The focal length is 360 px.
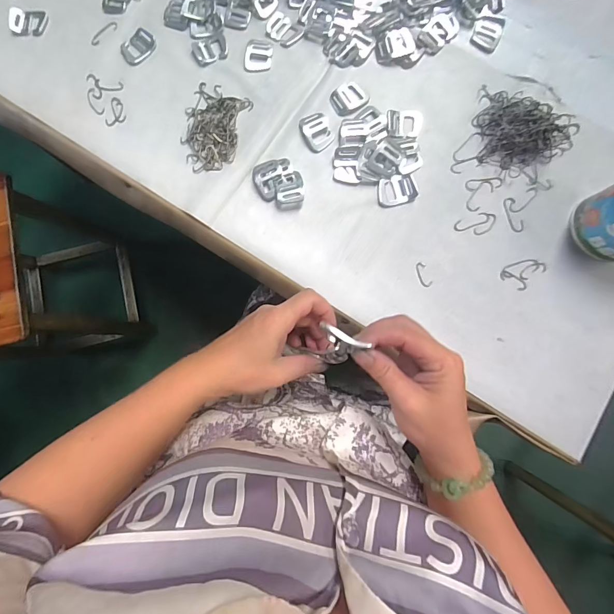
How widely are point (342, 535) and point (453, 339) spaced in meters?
0.274

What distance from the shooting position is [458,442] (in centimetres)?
29.7

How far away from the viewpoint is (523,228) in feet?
1.430

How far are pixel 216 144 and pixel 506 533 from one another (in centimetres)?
46.3

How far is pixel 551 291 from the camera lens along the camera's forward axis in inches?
17.03

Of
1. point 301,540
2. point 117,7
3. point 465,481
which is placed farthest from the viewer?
point 117,7

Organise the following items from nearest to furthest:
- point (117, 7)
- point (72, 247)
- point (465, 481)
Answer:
point (465, 481), point (117, 7), point (72, 247)

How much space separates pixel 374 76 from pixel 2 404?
1370 mm

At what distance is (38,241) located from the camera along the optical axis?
1001mm

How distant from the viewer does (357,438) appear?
1.092 feet

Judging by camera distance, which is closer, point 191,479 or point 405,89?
point 191,479

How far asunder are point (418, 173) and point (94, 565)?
440 millimetres

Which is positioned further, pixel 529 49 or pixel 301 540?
pixel 529 49

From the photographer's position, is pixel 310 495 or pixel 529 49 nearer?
pixel 310 495

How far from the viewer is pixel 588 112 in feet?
1.458

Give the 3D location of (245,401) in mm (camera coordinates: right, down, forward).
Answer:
(-70, 99, 404)

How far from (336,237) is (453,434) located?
0.229 metres

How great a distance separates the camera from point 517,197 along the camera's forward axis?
0.437 meters

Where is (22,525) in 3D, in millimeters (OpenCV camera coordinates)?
(-194, 145, 248)

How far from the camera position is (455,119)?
17.27 inches

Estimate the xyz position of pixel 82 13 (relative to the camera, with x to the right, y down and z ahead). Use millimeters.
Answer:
(-299, -389, 404)

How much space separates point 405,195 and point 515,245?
0.139 m

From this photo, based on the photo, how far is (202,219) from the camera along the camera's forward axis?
1.327 feet
